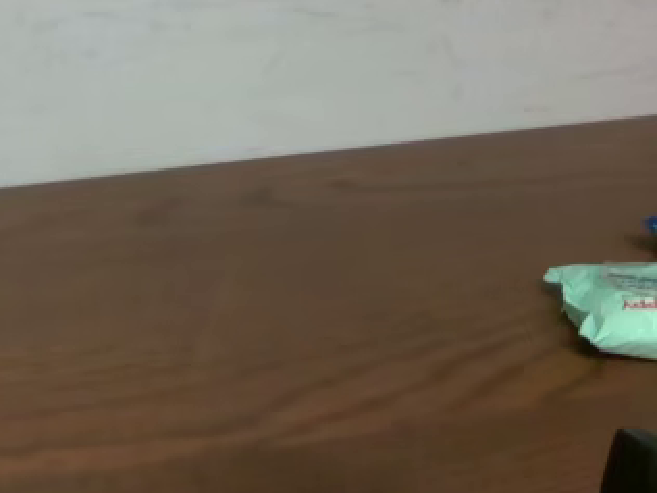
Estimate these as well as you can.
Input: Work out how far the spot at (98, 109) is from the camera's viewpoint. (Unit: cm)
Output: 57.0 centimeters.
Input: How far is the spot at (406, 159) from where the picture was taken (cm)?
Output: 63.5 centimeters.
Input: What's the straight distance from the spot at (547, 258) over to the spot at (192, 302) (cm)?
Output: 24.2 centimeters.
Input: What's the camera depth reading for the spot at (161, 221) (cm)?
Output: 53.3 centimeters.
Input: which one is more distant the spot at (5, 107) or the spot at (192, 302)
Output: The spot at (5, 107).
Input: From the camera, how far is the spot at (547, 258) (cm)?
Output: 47.8 centimeters.
Input: What's the range from the camera to the spot at (129, 385) (cm)?
Output: 36.3 centimeters.
